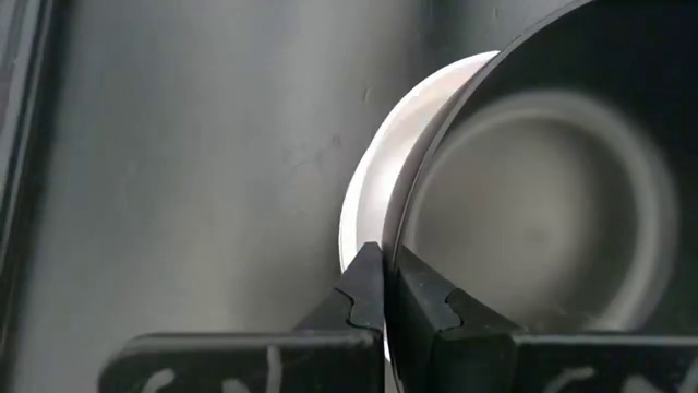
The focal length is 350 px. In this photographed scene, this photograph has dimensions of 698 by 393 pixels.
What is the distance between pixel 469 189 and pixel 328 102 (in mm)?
158

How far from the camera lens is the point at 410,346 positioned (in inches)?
2.96

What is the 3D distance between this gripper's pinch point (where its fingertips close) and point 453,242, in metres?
0.039

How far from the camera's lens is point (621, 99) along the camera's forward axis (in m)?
0.134

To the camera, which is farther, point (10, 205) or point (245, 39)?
point (245, 39)

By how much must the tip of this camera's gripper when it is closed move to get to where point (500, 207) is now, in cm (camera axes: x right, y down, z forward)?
(4.8, -1.6, 2.9)

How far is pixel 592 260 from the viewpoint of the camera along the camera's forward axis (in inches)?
5.90

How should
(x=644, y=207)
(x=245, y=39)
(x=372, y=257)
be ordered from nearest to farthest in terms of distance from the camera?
1. (x=372, y=257)
2. (x=644, y=207)
3. (x=245, y=39)

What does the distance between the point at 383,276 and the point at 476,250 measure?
6.9 cm

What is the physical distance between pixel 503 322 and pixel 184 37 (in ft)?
0.941

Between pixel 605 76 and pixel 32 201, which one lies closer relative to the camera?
pixel 605 76

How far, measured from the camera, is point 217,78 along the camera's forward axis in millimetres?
257

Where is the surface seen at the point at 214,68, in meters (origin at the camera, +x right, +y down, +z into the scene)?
(-0.101, -0.097, 0.258)

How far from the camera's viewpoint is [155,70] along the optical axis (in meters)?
0.253

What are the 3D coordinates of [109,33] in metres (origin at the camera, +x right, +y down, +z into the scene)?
(-0.176, -0.121, 0.254)

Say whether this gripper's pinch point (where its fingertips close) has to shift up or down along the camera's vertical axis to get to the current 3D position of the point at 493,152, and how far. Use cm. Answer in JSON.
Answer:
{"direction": "up", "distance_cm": 3.7}

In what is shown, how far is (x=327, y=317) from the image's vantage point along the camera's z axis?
6.3cm

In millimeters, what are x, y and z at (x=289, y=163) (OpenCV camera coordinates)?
(-44, -26, 251)

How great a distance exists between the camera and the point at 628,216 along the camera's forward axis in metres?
0.148

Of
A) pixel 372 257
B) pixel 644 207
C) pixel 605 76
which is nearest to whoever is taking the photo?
pixel 372 257

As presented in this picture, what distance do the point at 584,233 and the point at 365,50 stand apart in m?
0.201

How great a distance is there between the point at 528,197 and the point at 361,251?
0.267 ft

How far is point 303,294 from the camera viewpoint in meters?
0.236

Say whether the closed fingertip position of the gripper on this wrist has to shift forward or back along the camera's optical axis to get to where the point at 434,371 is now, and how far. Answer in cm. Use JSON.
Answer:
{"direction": "back", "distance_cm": 4.9}

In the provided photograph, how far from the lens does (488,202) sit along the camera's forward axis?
0.137 m

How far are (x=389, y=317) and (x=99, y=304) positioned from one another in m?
0.217

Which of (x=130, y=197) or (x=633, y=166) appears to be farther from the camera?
(x=130, y=197)
